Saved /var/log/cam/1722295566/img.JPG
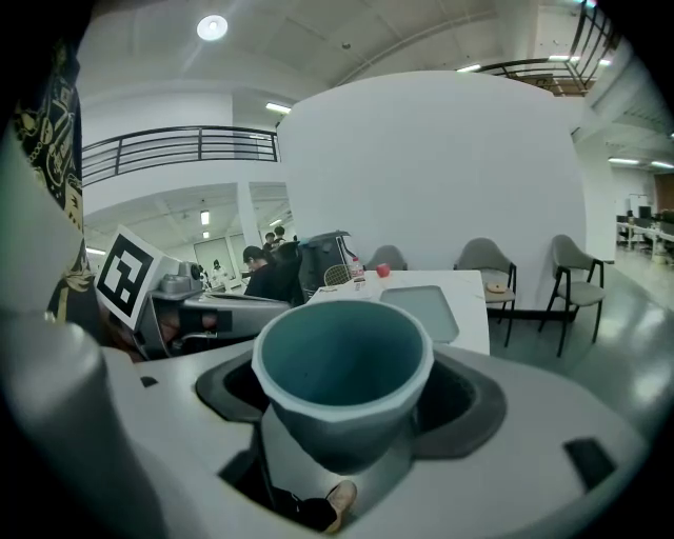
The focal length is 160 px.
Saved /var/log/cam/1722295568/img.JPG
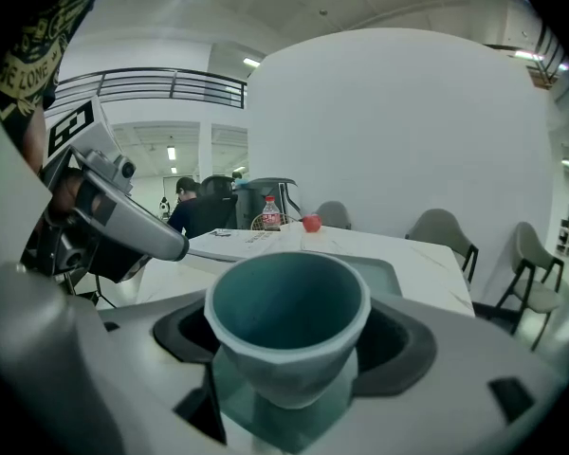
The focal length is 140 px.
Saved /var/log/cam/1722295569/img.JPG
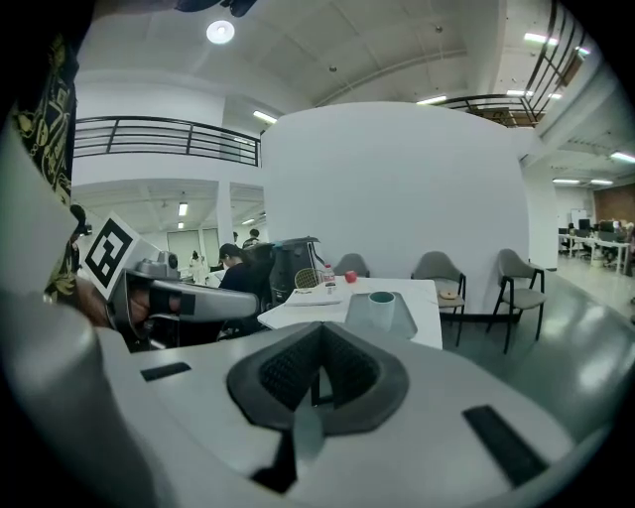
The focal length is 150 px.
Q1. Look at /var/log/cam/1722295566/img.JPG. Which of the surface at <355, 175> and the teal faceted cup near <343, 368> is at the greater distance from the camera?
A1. The surface at <355, 175>

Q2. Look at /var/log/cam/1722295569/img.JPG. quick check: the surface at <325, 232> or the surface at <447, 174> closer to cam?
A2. The surface at <447, 174>

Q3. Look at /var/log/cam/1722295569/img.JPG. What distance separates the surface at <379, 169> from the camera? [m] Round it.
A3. ~1.6 m

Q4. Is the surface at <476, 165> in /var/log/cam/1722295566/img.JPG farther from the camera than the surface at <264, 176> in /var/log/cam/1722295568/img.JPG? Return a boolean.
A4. False

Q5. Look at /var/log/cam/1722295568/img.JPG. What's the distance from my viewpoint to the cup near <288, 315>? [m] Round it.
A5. ~0.1 m

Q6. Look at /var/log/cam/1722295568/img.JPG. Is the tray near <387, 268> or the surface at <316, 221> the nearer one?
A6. The tray near <387, 268>

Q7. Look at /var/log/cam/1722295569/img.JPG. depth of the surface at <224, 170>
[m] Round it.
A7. ~2.4 m

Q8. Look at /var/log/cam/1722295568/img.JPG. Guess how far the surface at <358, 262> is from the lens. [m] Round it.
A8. ~0.3 m

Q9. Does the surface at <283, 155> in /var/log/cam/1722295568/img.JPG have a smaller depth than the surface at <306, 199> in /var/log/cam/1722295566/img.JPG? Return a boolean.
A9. True

